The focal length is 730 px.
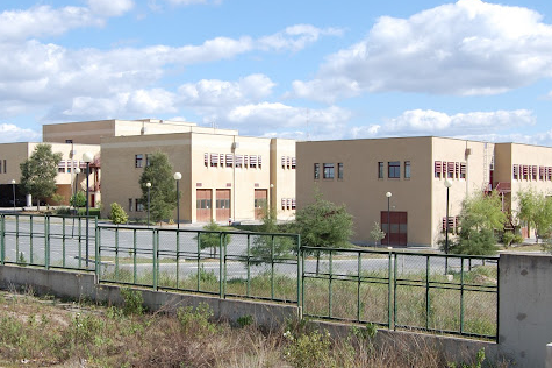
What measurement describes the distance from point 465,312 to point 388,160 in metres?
39.2

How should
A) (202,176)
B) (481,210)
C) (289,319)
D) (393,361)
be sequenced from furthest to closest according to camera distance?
(202,176)
(481,210)
(289,319)
(393,361)

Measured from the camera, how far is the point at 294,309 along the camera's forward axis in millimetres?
17123

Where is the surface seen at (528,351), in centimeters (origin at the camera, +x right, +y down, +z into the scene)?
(474, 314, 1385)

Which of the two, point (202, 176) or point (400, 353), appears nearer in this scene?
point (400, 353)

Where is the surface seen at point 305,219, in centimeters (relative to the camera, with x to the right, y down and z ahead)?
(130, 159, 3278)

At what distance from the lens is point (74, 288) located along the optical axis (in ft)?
72.2

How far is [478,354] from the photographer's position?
1334 cm

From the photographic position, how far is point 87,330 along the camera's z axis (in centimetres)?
1514

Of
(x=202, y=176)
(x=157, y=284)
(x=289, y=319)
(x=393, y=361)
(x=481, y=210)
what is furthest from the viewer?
(x=202, y=176)

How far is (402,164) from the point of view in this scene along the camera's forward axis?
174 feet

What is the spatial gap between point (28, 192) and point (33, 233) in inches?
2156

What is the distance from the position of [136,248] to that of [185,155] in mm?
49229

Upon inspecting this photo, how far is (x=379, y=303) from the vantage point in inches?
630

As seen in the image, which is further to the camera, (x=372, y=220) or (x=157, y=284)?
(x=372, y=220)

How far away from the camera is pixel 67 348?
14784 mm

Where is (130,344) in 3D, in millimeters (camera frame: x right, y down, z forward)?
(-3049, 3355, 15086)

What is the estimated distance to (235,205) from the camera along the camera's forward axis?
73.7 meters

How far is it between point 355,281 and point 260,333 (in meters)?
2.46

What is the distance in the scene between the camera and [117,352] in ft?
48.8

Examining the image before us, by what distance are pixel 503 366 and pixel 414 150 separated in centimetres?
3967

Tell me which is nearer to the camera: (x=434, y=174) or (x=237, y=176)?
(x=434, y=174)

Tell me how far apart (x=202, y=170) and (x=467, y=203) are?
92.9 ft
